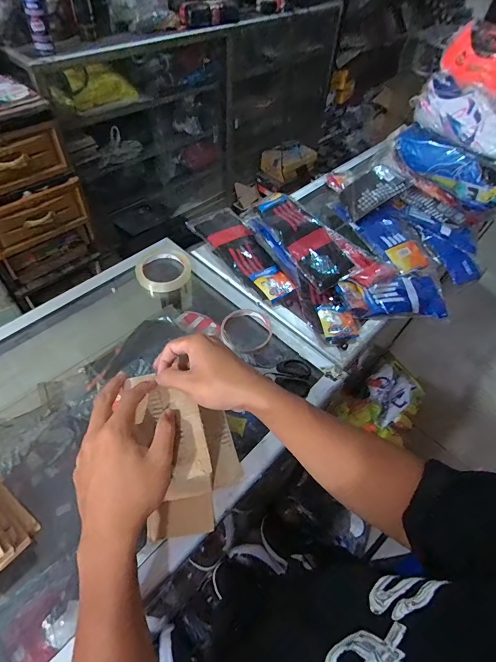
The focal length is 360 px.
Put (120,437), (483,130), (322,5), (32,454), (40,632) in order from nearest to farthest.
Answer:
1. (120,437)
2. (40,632)
3. (32,454)
4. (483,130)
5. (322,5)

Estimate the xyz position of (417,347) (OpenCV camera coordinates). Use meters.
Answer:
(0.883, 0.084, 1.871)

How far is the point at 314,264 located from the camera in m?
0.67

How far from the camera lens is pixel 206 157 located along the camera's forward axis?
2189 mm

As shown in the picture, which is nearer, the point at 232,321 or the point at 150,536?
the point at 150,536

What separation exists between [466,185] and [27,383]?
1989mm

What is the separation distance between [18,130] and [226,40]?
114.5 cm

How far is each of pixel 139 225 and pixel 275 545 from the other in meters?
1.56

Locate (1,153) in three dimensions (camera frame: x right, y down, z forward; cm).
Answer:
(-84.1, -60.7, 122.8)

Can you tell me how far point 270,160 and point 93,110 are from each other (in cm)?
120.1

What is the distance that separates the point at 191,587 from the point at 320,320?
0.87m

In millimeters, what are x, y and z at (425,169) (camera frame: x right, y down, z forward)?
(414, -378, 841)

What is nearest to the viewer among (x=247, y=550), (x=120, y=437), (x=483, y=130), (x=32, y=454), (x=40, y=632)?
(x=120, y=437)

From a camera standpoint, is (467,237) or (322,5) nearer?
(467,237)

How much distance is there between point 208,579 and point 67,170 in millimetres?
1522

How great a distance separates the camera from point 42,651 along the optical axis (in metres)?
0.45

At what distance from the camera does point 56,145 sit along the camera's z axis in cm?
134.1

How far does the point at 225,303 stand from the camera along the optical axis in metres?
0.64

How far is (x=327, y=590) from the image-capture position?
983 millimetres

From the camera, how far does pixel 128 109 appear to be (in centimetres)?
167.1

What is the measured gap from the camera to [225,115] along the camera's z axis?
6.908 ft

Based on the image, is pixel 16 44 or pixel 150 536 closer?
pixel 150 536

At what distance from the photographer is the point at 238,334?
2.088 ft
